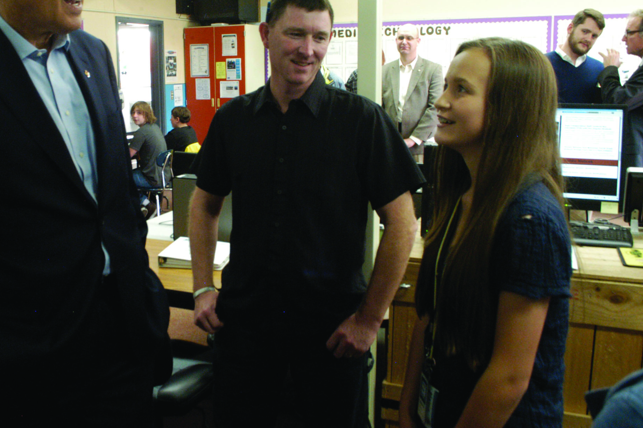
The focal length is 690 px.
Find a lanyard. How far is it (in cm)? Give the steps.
Position in the image: (438, 277)
Edges: (428, 356), (458, 198)
Span in the image = √((458 - 428)² + (356 - 198)²) = 161 px
True span ≈ 33.6 cm
Distance = focal length × true span / span in the image = 690 × 33.6 / 161 = 144.0 cm
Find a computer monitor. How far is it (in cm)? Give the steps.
Position in the image: (592, 154)
Edges: (587, 104), (596, 210)
Span in the image = √((596 - 587)² + (210 - 104)²) = 106 px
True span ≈ 36.0 cm
Distance = focal length × true span / span in the image = 690 × 36.0 / 106 = 234.3 cm
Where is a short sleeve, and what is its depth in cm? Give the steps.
Position in the image: (386, 160)
Edges: (373, 103), (394, 199)
Span in the image = √((394 - 373)² + (199 - 103)²) = 98 px
True span ≈ 24.3 cm
Distance = focal length × true span / span in the image = 690 × 24.3 / 98 = 171.1 cm
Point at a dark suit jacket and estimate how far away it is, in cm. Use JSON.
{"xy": [6, 208], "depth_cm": 132.9}
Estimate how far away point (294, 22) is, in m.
1.760
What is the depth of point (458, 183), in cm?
152.0
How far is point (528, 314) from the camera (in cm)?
123.8
